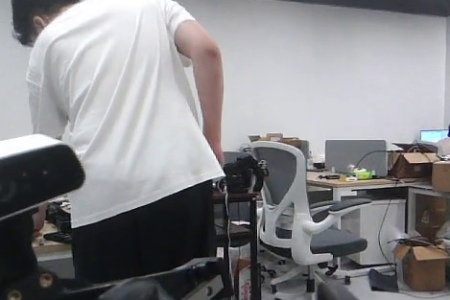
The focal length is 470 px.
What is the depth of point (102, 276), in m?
1.324
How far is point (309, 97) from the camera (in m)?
4.844
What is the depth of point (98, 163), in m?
1.260
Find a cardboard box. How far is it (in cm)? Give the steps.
Position in the image: (406, 165)
Edges: (414, 152), (414, 178)
Span in the image = 178 - 152 = 26 px
Physical span ~ 22.3 cm
Distance = focal length * physical span / span in the image = 470 * 22.3 / 26 = 403.1 cm
